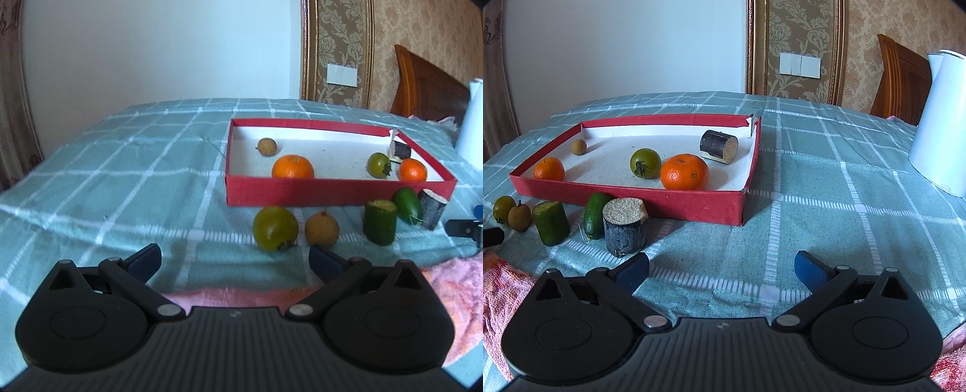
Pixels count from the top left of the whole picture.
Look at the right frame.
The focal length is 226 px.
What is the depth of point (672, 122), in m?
0.329
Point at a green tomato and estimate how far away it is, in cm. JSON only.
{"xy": [645, 162], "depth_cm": 22.4}
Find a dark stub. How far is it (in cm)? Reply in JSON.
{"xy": [624, 225], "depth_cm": 14.4}
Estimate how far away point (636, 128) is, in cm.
34.0
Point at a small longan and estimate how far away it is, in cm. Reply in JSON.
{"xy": [579, 147], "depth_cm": 29.1}
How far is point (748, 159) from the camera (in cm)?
27.1
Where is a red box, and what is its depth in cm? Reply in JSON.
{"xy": [694, 205], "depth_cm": 17.5}
